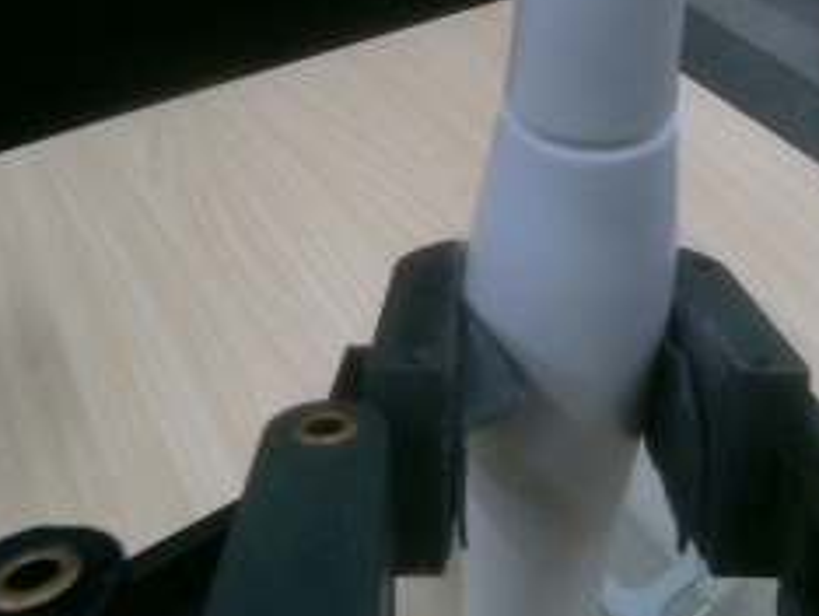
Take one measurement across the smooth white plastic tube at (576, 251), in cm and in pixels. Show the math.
Physical size ~ 2.3 cm
Edge pixels: (471, 245), (674, 257)
Size in the image = sqrt((674 - 471)**2 + (257 - 245)**2) = 203 px
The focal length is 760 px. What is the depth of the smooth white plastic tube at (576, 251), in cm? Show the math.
Distance from the camera = focal length * physical size / size in the image = 760 * 2.3 / 203 = 8.6 cm
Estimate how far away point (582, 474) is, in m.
0.10
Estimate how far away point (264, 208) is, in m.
0.44
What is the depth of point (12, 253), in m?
0.41
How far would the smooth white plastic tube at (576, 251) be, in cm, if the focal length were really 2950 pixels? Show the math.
Distance from the camera = focal length * physical size / size in the image = 2950 * 2.3 / 203 = 33.4 cm
